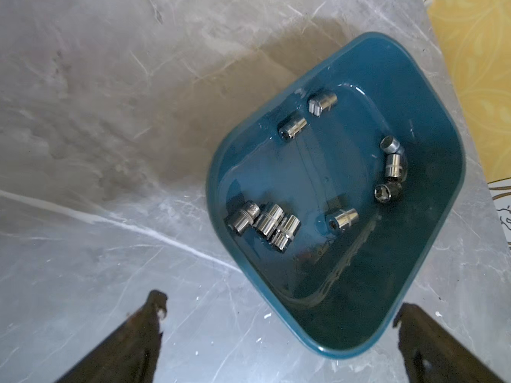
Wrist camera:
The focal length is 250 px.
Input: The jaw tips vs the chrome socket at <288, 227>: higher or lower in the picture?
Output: Lower
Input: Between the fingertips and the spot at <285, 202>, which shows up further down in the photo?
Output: The fingertips
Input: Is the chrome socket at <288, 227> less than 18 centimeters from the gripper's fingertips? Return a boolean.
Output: True
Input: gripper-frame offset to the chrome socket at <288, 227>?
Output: Right by 1.2 centimeters / down by 5.3 centimeters / forward by 12.0 centimeters
